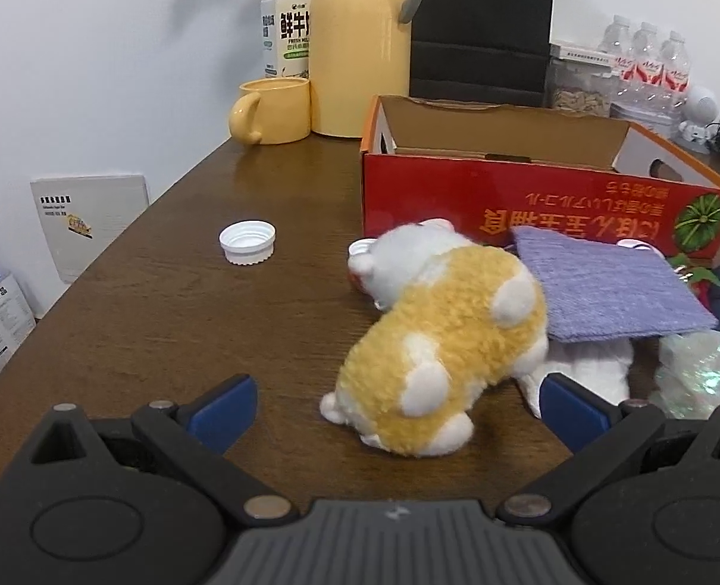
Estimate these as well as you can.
- the spot at pixel (203, 108) distance from the brown wooden desk at (164, 311): 690 mm
- the yellow-and-white plush toy at (444, 341) depth estimate: 167 mm
- depth reading for the brown wooden desk at (164, 311): 268 mm
- camera range to the spot at pixel (37, 153): 903 mm
- more distant of the empty red cardboard box at (545, 195) / the spot at pixel (200, 64): the spot at pixel (200, 64)
- the spot at pixel (166, 214) z-depth: 384 mm
- further back: the spot at pixel (203, 108) or the spot at pixel (272, 127): the spot at pixel (203, 108)
